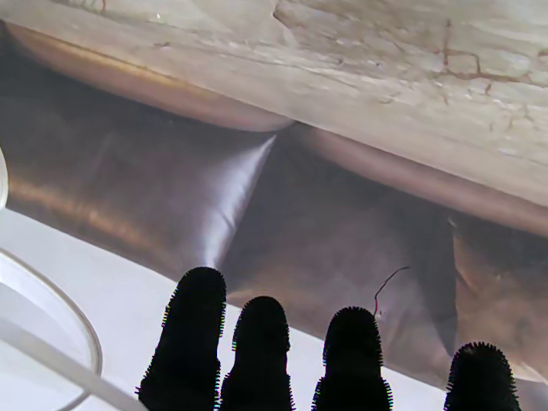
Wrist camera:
* **camera depth of point [293, 172]:** 18.9 inches
* **camera depth of point [409, 65]:** 7.4 inches
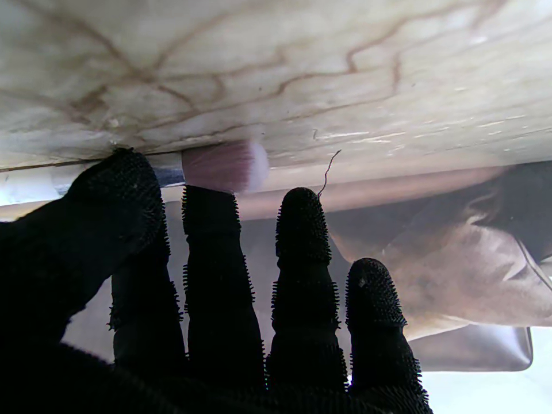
* **camera depth of the white-handled makeup brush at [169, 170]:** 4.2 inches
* **camera depth of point [41, 183]:** 3.6 inches
